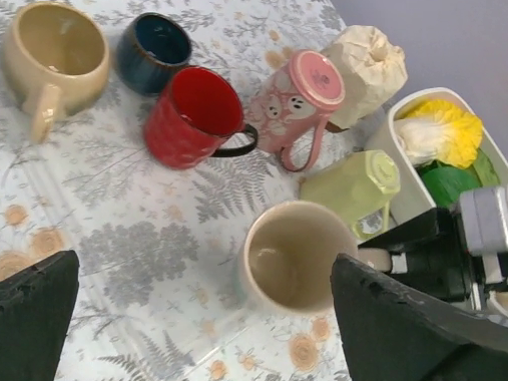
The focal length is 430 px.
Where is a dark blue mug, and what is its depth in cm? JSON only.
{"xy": [150, 66], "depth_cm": 47.6}
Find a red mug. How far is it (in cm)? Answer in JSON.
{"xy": [179, 141], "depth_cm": 45.3}
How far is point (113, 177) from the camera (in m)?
0.466
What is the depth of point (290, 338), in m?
0.498
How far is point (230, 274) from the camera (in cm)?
49.2
